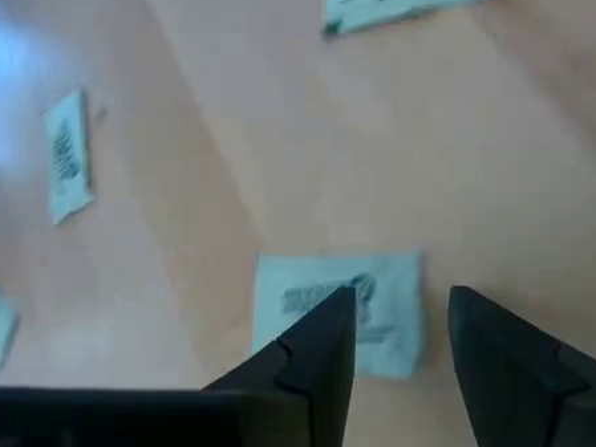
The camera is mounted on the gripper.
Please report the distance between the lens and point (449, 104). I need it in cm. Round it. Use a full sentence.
The depth of point (449, 104) is 12 cm.

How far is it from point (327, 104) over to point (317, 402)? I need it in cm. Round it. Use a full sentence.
Point (327, 104) and point (317, 402) are 10 cm apart.

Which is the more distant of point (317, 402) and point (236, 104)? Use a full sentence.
Depth comparison of point (317, 402) and point (236, 104): the farther is point (236, 104).

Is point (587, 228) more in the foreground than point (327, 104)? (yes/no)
Yes.

